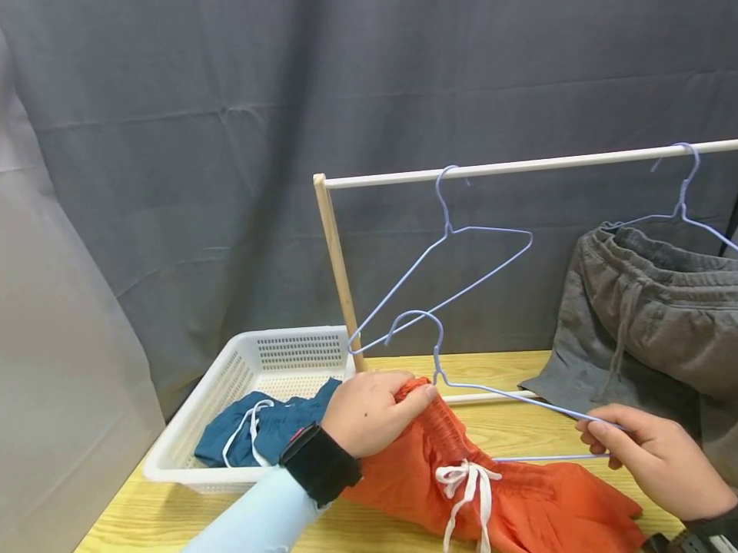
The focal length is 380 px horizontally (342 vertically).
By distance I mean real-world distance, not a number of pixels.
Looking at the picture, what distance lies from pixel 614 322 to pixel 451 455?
386 millimetres

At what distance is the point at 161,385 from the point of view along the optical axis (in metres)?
0.695

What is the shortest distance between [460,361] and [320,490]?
482 mm

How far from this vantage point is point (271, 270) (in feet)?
2.490

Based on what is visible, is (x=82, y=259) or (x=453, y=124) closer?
(x=82, y=259)

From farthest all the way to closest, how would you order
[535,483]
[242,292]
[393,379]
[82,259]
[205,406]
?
[242,292] → [205,406] → [82,259] → [535,483] → [393,379]

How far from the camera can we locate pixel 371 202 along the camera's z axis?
71.5cm

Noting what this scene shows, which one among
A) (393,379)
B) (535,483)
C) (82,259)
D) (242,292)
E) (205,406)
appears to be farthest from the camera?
(242,292)

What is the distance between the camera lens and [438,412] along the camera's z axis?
1.324 feet

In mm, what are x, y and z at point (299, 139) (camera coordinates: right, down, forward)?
(-117, -257, 641)

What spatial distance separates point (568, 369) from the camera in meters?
0.684

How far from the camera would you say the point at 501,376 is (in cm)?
71.8

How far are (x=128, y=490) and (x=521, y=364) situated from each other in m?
0.713

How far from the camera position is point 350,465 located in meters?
0.355

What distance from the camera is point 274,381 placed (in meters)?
0.803

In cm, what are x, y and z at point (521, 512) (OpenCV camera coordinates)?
(17.9, 30.6, 43.2)

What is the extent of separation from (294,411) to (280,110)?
0.525 m

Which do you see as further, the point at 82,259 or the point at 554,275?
the point at 554,275

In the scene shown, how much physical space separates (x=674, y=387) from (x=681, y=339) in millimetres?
179

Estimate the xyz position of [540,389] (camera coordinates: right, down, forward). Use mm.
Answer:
(291, 214, 626)

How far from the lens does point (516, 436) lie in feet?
1.919

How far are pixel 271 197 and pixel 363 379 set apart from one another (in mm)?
433

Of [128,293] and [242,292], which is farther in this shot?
[242,292]
